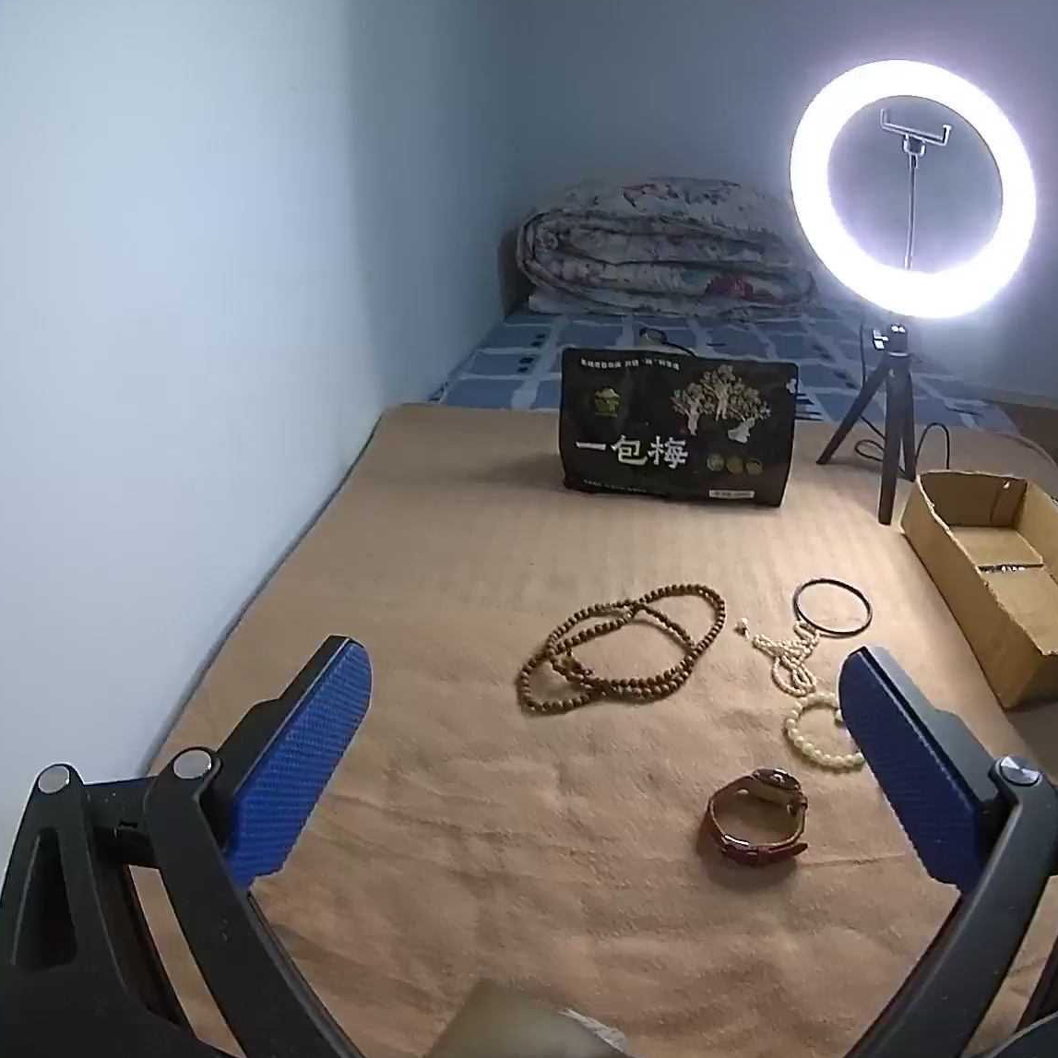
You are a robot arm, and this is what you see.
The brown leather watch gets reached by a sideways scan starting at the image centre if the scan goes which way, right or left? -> right
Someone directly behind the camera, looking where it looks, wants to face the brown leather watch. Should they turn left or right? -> right
